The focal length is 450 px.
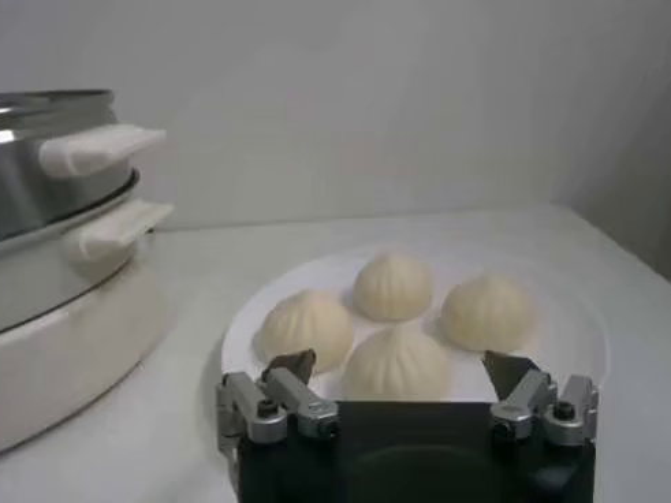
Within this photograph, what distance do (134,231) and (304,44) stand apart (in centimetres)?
36.7

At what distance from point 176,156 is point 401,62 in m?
0.339

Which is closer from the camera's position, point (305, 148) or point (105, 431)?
point (105, 431)

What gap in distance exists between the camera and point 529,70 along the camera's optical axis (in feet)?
1.902

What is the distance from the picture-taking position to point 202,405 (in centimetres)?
35.8

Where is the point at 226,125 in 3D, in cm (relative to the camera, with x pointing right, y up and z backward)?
(-14.9, 17.4, -63.5)

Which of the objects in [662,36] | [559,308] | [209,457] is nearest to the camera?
[209,457]

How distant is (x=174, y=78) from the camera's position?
61.5cm

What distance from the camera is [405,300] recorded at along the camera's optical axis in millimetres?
407

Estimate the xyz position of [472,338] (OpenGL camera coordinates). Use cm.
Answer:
(11.4, -7.2, -36.4)

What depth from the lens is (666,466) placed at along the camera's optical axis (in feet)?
0.886

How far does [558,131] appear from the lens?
24.08 inches

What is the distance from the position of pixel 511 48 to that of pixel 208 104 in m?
0.413

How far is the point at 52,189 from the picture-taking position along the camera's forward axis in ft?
1.012

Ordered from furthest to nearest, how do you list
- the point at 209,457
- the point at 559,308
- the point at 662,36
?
the point at 662,36 > the point at 559,308 > the point at 209,457

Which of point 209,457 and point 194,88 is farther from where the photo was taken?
point 194,88

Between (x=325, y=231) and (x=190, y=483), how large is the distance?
416 millimetres

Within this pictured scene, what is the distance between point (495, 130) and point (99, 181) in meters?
0.497

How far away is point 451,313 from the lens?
38.0 centimetres

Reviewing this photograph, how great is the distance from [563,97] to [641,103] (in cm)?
11.5

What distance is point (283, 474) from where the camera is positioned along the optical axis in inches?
5.15

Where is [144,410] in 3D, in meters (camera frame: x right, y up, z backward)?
(-0.146, -0.123, -0.359)

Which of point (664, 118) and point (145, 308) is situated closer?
point (145, 308)
